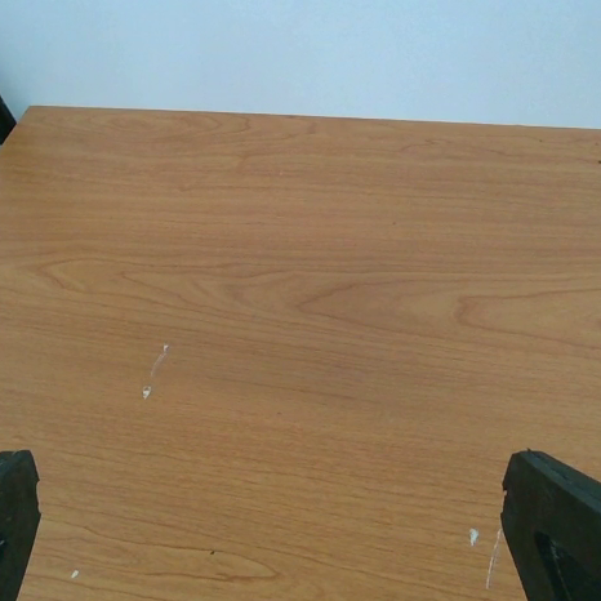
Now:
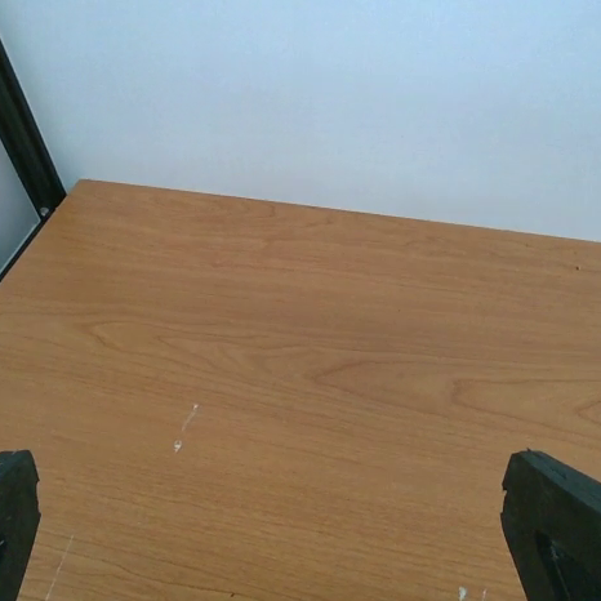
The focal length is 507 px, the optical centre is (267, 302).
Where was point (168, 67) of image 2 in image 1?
out of view
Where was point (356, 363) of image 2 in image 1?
[346, 286]
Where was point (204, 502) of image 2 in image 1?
[178, 452]
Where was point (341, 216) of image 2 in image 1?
[324, 123]
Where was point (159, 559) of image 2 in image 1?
[129, 517]
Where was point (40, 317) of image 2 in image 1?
out of view
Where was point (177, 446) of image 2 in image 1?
[146, 393]
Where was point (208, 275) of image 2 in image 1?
[175, 200]
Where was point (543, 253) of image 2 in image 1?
[559, 148]
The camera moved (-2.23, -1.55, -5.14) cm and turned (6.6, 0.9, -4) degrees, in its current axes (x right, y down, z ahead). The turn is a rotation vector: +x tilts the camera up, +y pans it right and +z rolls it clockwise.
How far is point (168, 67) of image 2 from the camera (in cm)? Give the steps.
Match in image 1: out of view, so can't triangulate
Depth by eye: about 45.6 cm
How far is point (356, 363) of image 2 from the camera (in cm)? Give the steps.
Match in image 1: (346, 286)
Lens distortion: small
Without the rotation = (346, 286) rotated by (-6.6, -0.9, 4) degrees = (337, 350)
Parallax in x = 337 - 356 = -19 px
Pixels from centre = 337 - 267 = 70 px
Depth = (focal length * move right - pixels from centre * move ahead) / parallax = (507 * (-2.23) - 70 * (-5.14)) / (-19) = (-1130.61 - (-359.8)) / (-19) = -770.81 / (-19) = 40.6 cm
